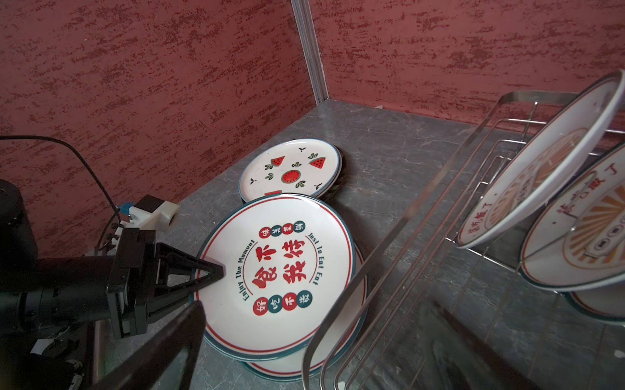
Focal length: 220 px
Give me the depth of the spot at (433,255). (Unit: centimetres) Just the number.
28.5

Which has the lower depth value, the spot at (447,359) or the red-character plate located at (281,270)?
spot at (447,359)

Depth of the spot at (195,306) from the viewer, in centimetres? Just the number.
9.3

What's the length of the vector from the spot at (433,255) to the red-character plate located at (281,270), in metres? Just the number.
0.199

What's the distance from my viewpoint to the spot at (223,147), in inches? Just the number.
24.8

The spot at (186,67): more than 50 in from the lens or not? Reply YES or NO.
NO

